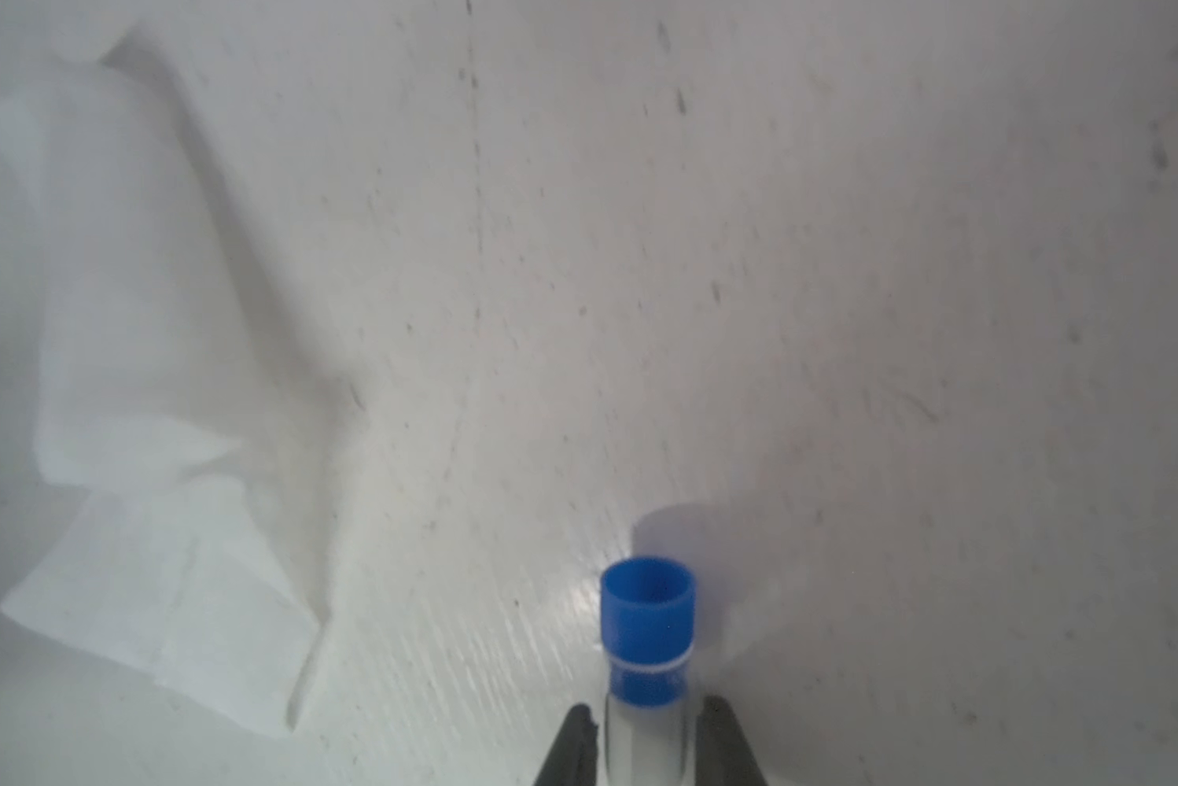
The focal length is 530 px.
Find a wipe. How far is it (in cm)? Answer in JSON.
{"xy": [163, 586], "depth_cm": 12.6}
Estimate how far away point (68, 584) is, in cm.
13.1
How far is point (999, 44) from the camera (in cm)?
6.2
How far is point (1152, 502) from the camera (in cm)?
6.7
